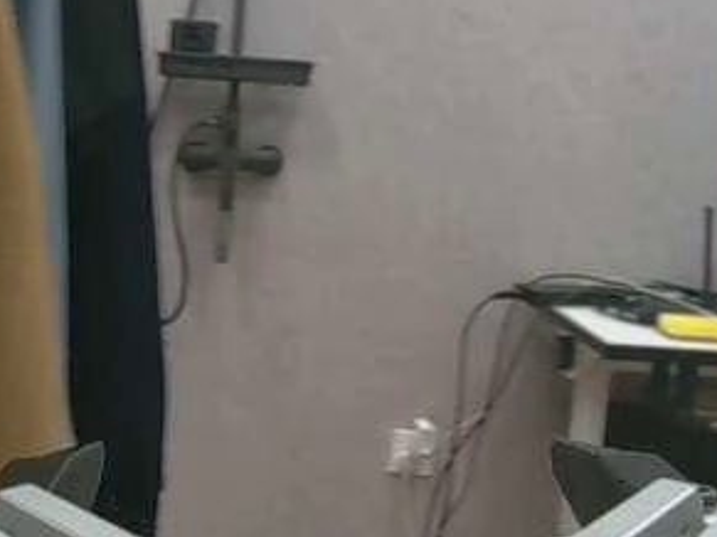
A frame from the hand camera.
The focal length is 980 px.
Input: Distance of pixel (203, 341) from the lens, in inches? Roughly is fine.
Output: 74 inches
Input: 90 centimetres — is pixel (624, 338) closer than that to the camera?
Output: no
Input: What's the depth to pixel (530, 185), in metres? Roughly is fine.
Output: 1.88 metres
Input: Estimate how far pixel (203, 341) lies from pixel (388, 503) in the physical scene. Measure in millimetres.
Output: 489 millimetres
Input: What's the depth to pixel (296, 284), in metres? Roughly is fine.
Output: 1.87 metres
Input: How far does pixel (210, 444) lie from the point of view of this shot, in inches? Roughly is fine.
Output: 75 inches
